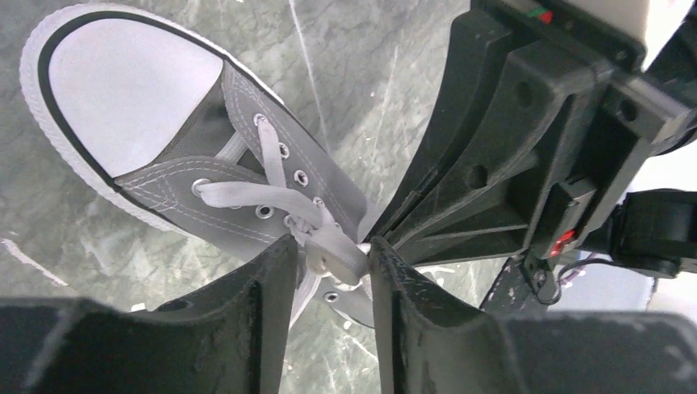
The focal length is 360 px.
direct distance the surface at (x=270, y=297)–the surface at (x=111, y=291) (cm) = 12.2
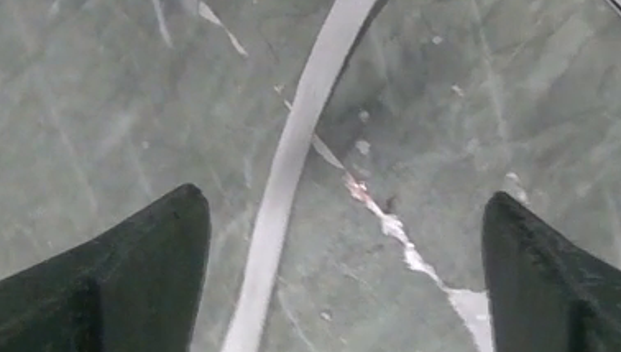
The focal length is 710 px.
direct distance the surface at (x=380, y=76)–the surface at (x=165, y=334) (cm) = 10.1
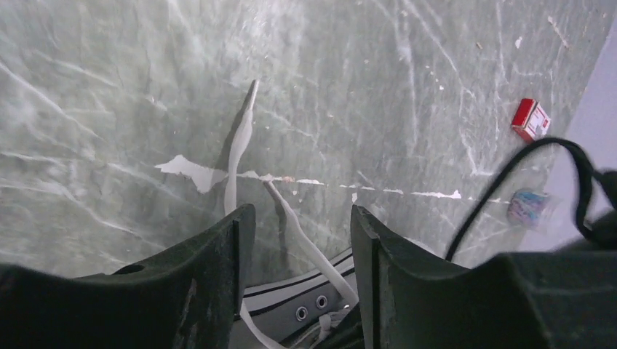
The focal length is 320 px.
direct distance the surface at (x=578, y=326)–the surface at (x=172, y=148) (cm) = 17.1
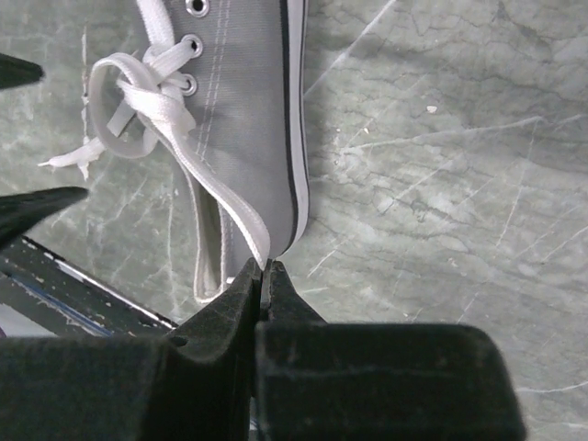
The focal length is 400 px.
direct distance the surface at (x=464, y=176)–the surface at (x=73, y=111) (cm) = 26.1
